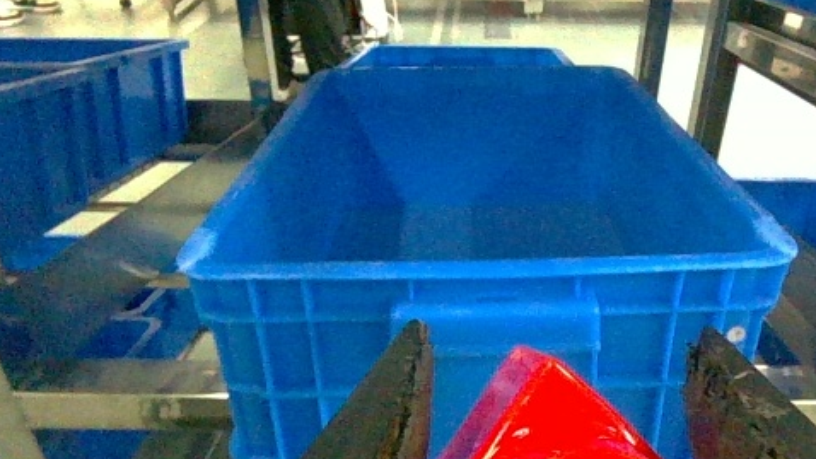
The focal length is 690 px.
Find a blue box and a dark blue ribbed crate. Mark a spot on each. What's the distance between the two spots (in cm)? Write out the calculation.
Blue box: pixel (499, 205), depth: about 77.7 cm
Dark blue ribbed crate: pixel (43, 120), depth: about 74.6 cm
Offset across the image: about 50.7 cm
Depth offset = 77.7 - 74.6 = 3.1 cm
Total distance = sqrt(offset across the image^2 + depth offset^2) = sqrt(50.7^2 + 3.1^2) = 50.8 cm
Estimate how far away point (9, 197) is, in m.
0.696
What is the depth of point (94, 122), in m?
0.871
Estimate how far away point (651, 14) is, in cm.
108.6
